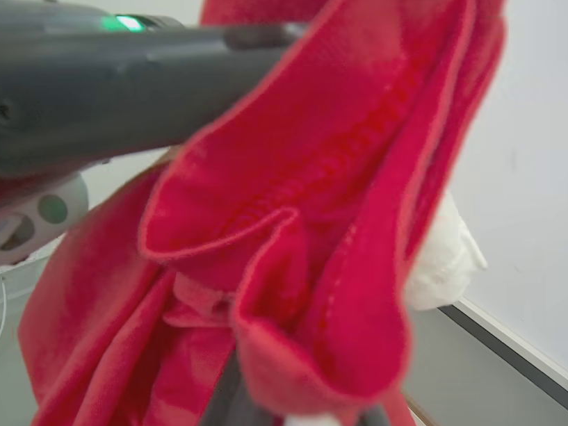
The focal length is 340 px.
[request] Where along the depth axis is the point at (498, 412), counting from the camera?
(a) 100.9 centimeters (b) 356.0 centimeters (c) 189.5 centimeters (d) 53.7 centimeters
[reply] (d) 53.7 centimeters
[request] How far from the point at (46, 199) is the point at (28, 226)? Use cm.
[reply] 0.9 centimeters.
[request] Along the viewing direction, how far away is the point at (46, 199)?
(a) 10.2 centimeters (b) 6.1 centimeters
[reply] (a) 10.2 centimeters
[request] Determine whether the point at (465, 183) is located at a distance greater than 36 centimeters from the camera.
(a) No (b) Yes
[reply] (b) Yes
